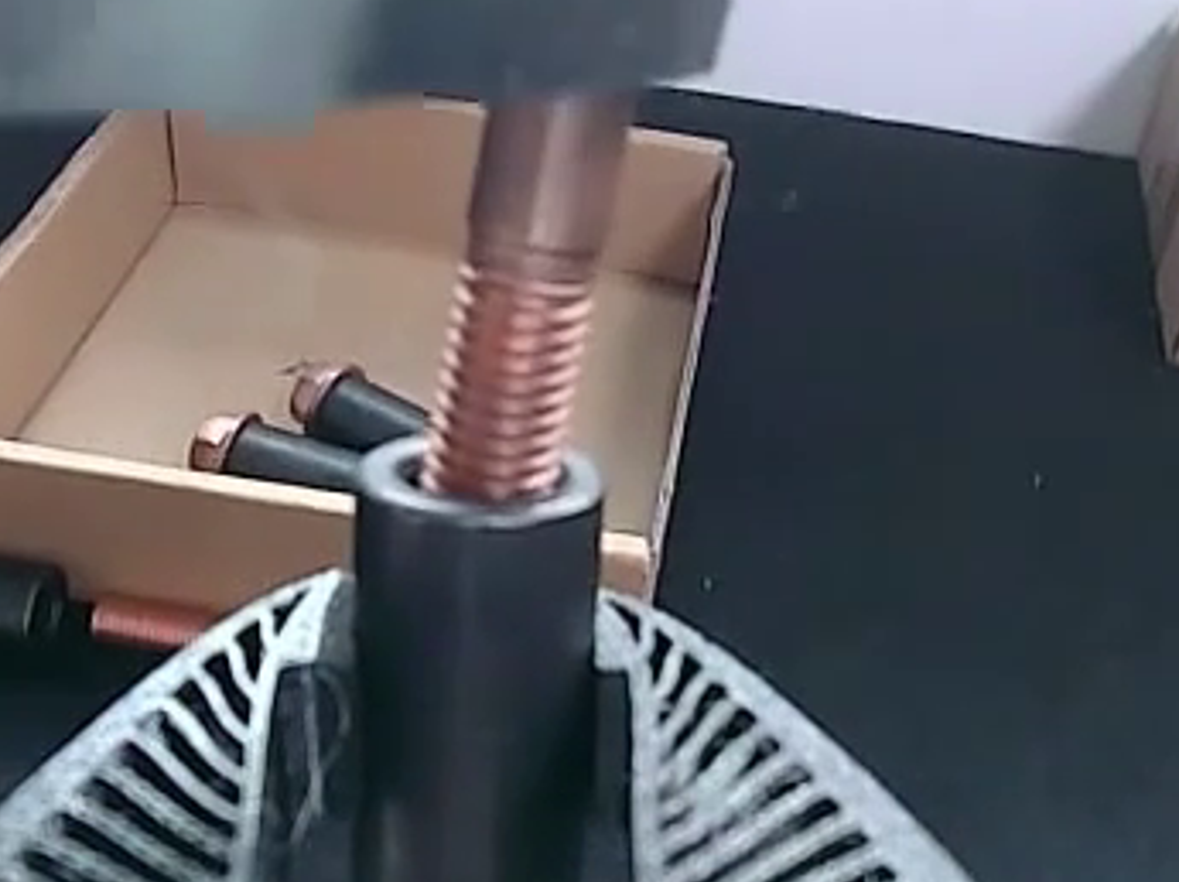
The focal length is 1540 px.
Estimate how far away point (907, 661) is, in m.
0.325
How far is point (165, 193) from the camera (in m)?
0.425
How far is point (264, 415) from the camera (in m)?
0.378
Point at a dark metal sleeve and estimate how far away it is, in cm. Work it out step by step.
Location: (476, 596)
Opposite edges: (356, 690), (592, 696)
Span in pixels = √((592 - 356)² + (696 - 690)²) = 236 px
True span ≈ 1.8 cm
Depth = focal length · true span / span in pixels = 1540 · 1.8 / 236 = 11.7 cm
